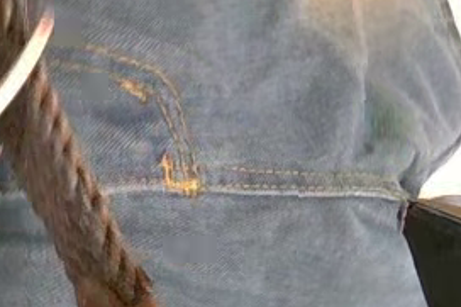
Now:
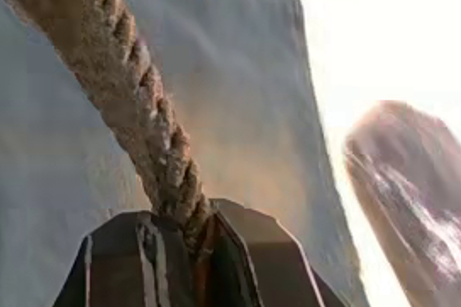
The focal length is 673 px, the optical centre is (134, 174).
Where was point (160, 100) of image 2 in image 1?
moved
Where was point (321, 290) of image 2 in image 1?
on the gripper
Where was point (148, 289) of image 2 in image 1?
on the gripper
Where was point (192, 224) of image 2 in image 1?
on the gripper
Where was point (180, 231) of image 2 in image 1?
on the gripper
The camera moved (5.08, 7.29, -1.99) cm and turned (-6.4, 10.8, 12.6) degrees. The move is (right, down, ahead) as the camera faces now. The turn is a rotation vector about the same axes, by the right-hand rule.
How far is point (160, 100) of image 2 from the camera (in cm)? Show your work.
Same point in image 1: it moved, so can't triangulate
Depth by eye: about 9.2 cm
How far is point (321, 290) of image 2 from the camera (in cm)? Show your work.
Same point in image 1: it moves with the camera, so can't triangulate
Depth by eye: about 7.1 cm
